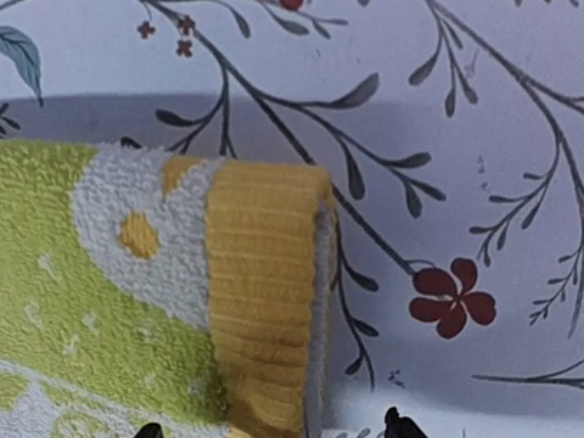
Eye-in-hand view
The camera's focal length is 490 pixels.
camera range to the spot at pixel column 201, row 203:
85 mm.
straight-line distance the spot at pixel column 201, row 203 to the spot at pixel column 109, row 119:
39 mm.
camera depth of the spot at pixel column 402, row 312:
103 mm.
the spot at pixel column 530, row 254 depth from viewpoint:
94 mm.
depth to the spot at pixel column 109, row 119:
107 mm.
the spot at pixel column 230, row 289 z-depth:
89 mm.
